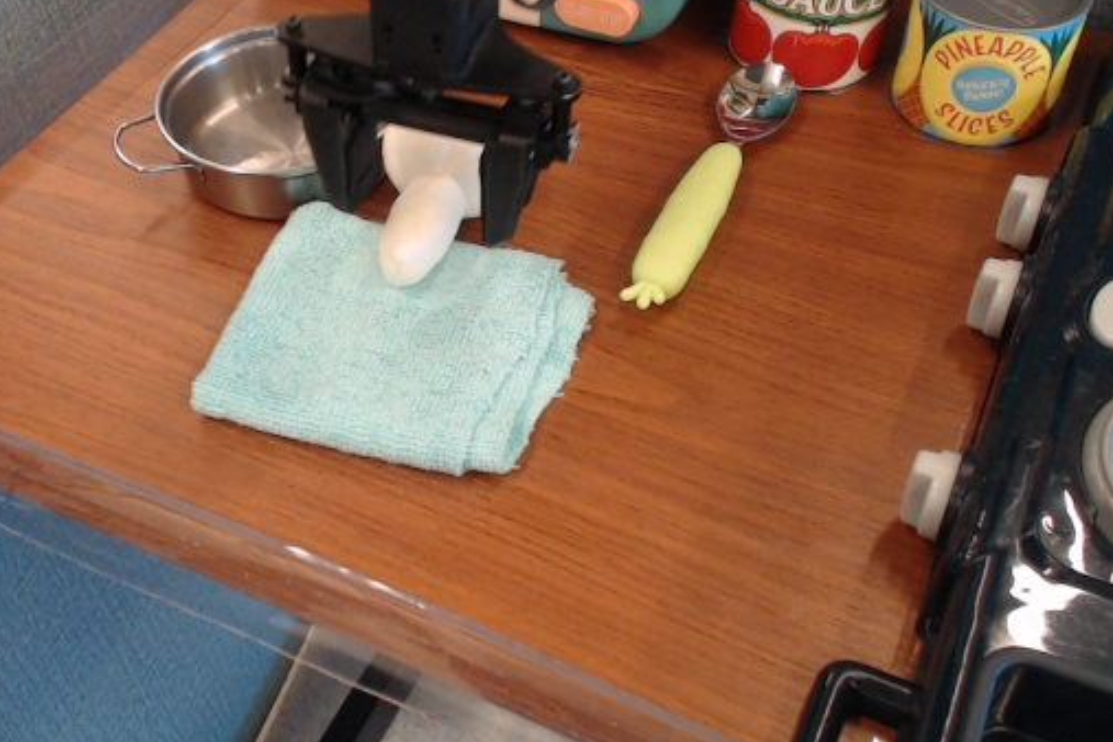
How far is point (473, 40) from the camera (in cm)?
42.5
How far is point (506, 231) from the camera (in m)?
0.453
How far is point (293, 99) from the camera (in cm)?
45.4
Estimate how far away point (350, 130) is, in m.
0.452
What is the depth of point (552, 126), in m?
0.428
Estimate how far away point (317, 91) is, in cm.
43.8
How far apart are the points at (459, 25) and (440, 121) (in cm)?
4.1
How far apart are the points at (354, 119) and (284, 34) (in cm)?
3.8
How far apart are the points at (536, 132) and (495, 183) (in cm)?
2.2
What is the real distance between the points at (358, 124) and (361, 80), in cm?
1.7
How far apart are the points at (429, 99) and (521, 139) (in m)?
0.039
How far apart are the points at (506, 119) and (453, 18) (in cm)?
4.1
